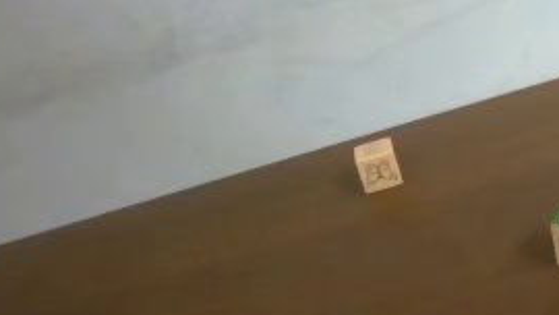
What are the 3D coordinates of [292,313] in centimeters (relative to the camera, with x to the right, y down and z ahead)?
(0.9, 9.9, 42.8)

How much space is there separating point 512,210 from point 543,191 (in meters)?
0.029

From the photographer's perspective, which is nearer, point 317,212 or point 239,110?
point 317,212

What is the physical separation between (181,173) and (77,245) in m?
0.111

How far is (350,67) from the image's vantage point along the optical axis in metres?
0.607

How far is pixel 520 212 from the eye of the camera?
432 millimetres

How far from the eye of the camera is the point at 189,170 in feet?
2.172

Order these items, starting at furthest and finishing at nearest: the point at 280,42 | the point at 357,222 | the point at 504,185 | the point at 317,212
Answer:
the point at 280,42 > the point at 317,212 > the point at 357,222 > the point at 504,185

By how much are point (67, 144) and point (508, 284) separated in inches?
17.19

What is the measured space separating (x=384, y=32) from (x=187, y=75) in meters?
0.177

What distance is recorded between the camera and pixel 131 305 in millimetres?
511

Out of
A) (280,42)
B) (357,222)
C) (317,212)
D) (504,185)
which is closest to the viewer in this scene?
(504,185)

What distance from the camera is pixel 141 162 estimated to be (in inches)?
26.01

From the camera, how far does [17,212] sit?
2.267 ft

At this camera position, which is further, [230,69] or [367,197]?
[230,69]

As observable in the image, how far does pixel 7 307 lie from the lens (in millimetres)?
579

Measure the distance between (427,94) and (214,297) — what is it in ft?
0.899

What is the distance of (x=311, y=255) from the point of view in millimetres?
480

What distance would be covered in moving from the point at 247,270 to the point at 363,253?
0.292 feet

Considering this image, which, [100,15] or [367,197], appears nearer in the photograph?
[367,197]

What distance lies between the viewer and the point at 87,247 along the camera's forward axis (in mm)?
626

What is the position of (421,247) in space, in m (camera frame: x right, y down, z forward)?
(0.095, 0.060, 0.441)

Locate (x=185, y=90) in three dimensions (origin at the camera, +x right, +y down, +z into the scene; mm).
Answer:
(-80, -59, 628)
